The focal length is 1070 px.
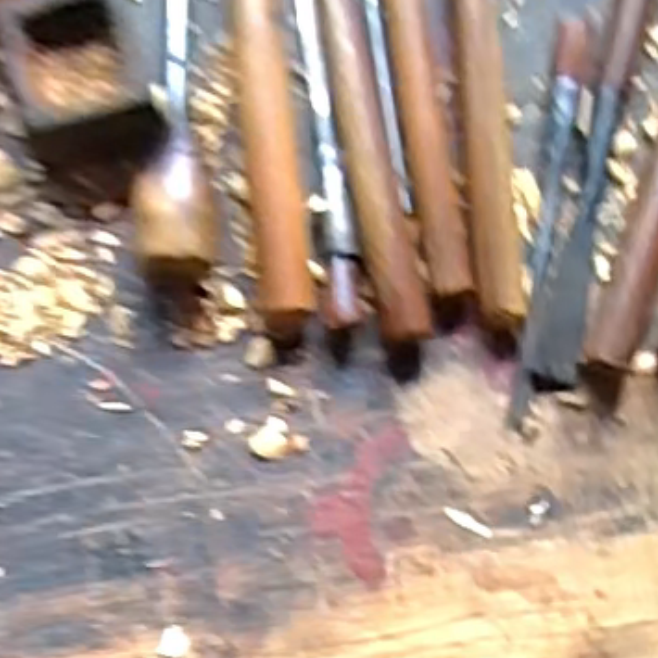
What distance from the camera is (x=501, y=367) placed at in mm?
375

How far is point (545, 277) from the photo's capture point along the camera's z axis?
379mm

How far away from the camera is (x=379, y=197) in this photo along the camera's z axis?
376 millimetres

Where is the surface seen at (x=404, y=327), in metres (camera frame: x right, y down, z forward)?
(0.026, 0.000, 0.363)

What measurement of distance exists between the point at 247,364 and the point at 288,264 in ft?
0.123

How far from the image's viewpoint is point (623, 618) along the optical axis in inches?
13.99

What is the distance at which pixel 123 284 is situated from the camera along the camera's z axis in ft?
1.250

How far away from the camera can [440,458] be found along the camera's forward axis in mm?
368

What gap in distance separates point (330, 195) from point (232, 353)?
0.213 ft

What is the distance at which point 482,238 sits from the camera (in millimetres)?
376

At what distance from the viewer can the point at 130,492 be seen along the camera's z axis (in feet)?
1.193

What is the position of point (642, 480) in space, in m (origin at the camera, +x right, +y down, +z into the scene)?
(0.111, 0.054, 0.367)

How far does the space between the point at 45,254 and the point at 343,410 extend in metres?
0.116

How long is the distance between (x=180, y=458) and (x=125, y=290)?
6.2 cm

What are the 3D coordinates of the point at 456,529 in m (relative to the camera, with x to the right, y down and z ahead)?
(0.044, 0.069, 0.362)

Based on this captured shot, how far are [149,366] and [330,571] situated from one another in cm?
9.4

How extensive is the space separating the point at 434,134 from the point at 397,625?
0.566ft

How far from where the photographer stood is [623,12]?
0.399m
